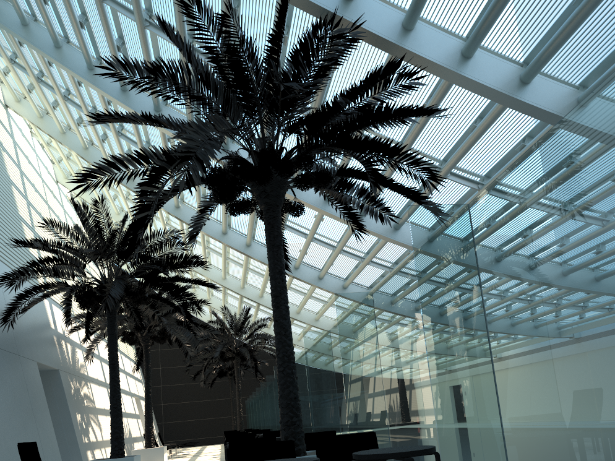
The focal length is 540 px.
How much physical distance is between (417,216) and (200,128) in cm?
307

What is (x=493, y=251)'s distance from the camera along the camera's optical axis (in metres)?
3.99

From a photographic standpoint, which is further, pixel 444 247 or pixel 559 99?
pixel 559 99

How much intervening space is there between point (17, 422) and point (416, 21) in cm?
1064

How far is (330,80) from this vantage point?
35.4 feet

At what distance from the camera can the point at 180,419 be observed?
113 feet

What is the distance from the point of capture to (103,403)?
19934mm

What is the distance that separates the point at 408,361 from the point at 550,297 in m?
2.64

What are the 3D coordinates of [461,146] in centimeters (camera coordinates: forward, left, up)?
(1038, -285, 152)

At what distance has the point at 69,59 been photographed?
14.3 meters

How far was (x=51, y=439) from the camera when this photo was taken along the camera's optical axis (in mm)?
12561

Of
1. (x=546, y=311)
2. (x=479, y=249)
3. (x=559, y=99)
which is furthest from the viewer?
(x=559, y=99)

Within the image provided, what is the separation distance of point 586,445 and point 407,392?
294 cm

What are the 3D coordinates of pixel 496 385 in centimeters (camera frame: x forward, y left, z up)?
(389, -142, -115)

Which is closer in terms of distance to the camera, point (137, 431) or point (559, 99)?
point (559, 99)

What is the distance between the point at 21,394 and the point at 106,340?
544 inches

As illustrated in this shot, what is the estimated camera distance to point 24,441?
1087 centimetres

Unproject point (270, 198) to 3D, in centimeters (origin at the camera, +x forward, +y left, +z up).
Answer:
(775, 52, 42)

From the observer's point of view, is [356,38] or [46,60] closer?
[356,38]

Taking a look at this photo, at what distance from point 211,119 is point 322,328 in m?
19.7

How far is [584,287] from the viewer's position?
2998 mm

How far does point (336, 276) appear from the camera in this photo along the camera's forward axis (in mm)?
19961

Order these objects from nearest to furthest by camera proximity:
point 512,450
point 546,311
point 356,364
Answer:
point 546,311
point 512,450
point 356,364
